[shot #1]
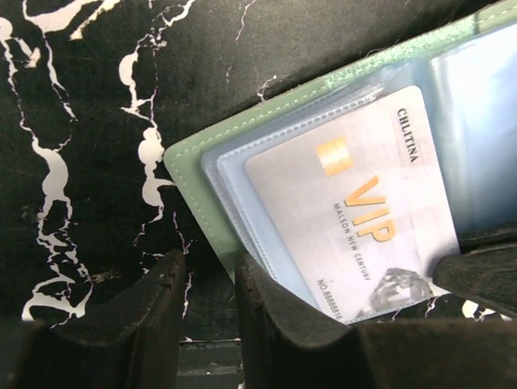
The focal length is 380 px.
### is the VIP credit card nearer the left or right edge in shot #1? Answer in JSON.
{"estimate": "right"}

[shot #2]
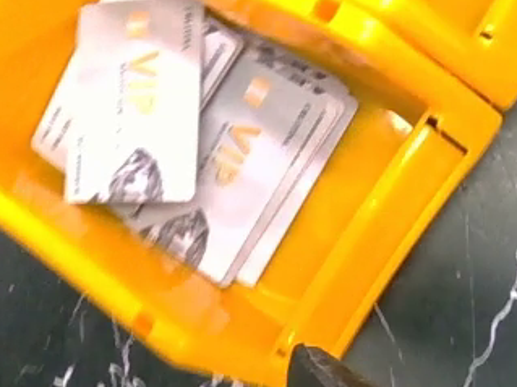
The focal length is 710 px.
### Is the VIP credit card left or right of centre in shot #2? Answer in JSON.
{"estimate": "left"}

